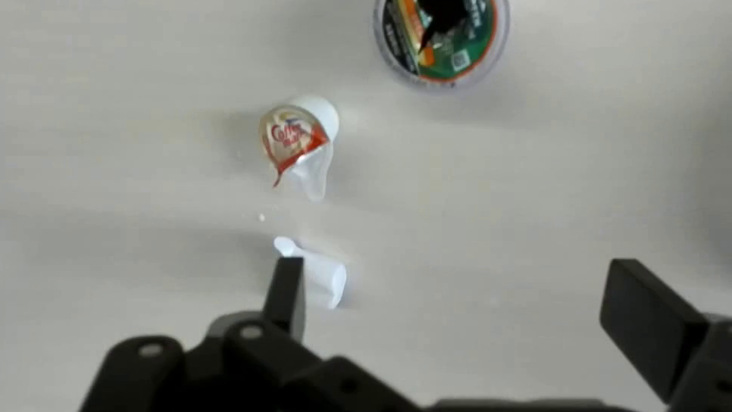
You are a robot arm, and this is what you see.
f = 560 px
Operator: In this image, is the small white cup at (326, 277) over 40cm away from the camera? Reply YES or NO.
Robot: NO
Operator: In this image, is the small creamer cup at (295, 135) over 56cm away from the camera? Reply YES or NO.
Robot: NO
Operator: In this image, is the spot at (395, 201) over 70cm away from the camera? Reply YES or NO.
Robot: NO
